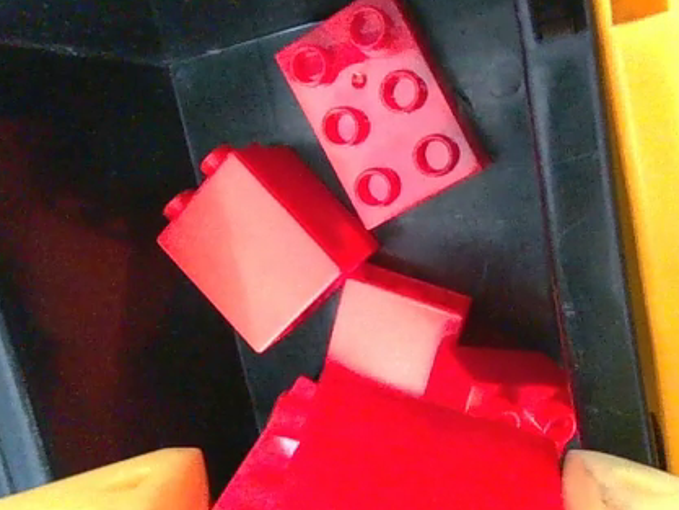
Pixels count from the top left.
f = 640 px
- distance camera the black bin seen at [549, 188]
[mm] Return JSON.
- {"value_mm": 86}
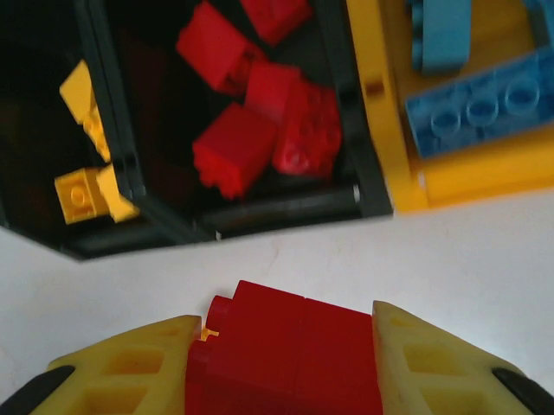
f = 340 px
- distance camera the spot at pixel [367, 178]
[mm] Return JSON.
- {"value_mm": 148}
